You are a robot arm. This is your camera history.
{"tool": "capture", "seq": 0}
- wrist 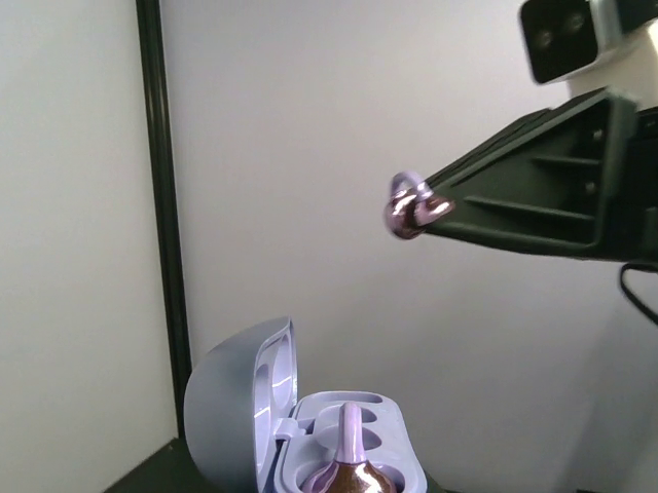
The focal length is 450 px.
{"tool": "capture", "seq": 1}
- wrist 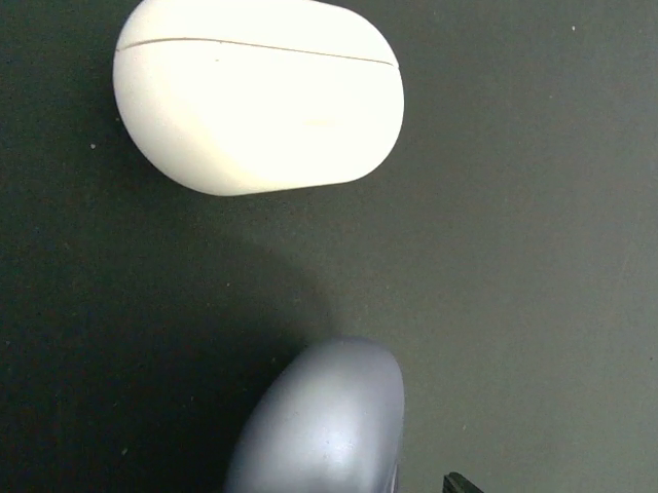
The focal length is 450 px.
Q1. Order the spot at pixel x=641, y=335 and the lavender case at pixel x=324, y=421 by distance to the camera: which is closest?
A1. the lavender case at pixel x=324, y=421

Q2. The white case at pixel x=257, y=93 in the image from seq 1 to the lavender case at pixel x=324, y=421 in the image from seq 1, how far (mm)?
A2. 68 mm

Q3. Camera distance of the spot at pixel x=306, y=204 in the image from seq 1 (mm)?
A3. 120 mm

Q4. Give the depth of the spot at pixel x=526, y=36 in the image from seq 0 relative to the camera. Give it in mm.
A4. 214 mm

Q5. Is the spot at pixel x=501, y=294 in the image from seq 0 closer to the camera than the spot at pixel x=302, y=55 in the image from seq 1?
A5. no

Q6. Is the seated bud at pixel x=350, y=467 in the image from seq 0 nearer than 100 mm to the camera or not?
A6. yes

